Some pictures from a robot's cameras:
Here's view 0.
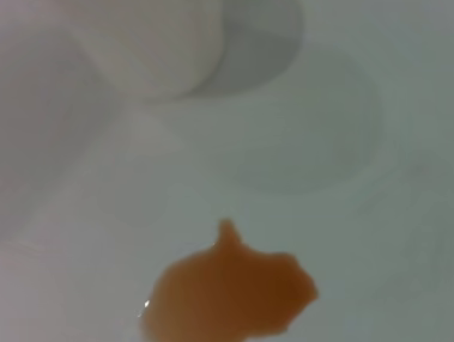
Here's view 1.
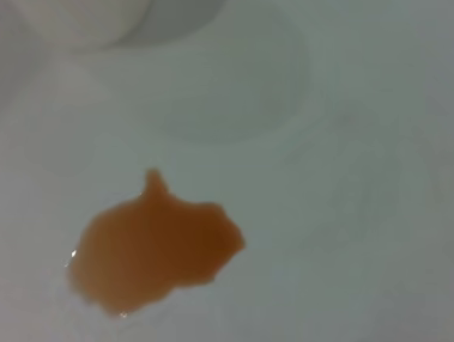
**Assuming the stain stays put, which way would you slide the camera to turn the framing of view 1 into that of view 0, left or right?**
left

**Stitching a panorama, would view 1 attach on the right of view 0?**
yes

